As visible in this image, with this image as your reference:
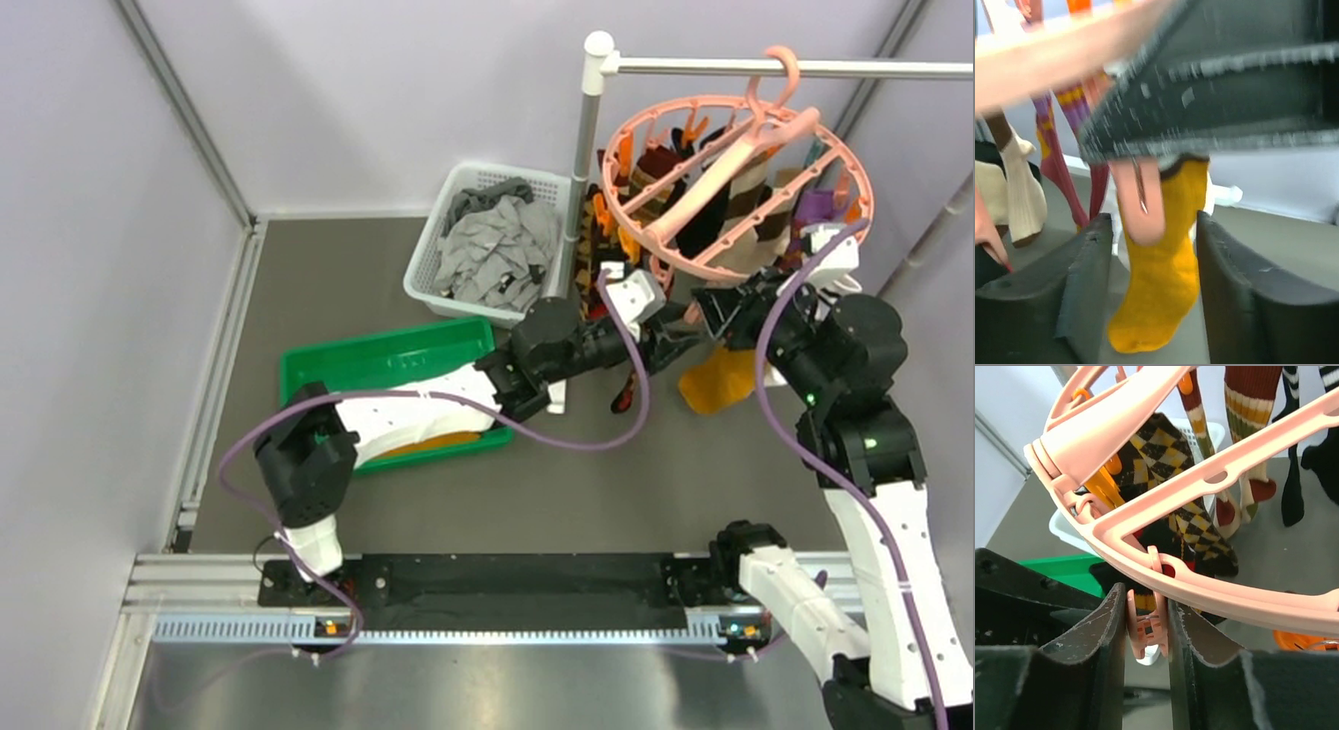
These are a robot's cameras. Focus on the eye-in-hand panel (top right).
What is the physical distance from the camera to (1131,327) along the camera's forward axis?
37.8 cm

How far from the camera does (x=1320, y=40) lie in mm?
92

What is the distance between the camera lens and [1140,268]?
12.31 inches

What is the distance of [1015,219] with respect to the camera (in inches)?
19.13

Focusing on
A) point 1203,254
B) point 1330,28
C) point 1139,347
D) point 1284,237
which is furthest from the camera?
point 1284,237

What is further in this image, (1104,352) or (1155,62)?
(1104,352)

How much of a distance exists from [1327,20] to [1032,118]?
2.151 feet

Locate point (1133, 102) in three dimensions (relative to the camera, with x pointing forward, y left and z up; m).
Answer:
(0.100, 0.007, 0.023)

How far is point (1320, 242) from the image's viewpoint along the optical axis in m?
0.534

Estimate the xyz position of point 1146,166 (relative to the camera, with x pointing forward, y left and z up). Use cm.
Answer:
(12.4, 0.4, 0.5)

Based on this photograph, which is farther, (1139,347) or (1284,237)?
(1284,237)

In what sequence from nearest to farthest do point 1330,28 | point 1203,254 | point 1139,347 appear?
point 1330,28 < point 1203,254 < point 1139,347

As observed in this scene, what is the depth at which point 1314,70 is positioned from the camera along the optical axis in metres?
0.095

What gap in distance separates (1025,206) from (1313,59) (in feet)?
1.495

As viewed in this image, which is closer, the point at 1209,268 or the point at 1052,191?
the point at 1209,268

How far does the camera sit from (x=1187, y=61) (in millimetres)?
96

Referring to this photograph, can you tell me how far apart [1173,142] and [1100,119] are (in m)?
0.023

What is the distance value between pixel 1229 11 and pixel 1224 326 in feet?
0.263

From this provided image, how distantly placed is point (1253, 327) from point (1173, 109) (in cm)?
6.4

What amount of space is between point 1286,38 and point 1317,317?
0.253 ft

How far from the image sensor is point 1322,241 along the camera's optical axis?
0.537 meters

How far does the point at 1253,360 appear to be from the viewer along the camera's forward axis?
64 millimetres

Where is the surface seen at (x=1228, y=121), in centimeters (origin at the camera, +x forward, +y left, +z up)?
(10.1, -2.1, 1.8)
